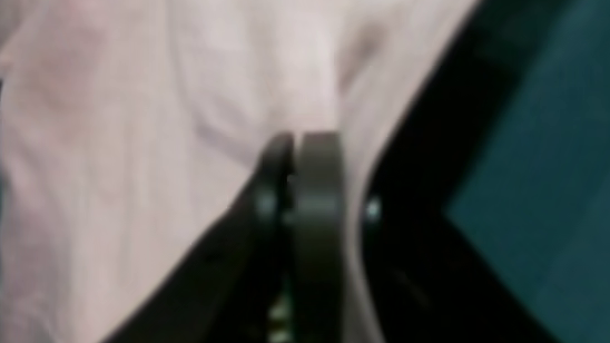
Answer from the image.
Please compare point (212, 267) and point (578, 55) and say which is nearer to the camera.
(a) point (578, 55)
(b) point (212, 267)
(b) point (212, 267)
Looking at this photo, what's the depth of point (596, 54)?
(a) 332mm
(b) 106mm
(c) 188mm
(b) 106mm
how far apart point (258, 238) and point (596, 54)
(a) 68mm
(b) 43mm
(a) 68mm
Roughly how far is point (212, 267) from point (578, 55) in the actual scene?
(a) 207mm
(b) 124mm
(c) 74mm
(c) 74mm
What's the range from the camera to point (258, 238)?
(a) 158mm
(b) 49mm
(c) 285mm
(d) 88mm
(d) 88mm
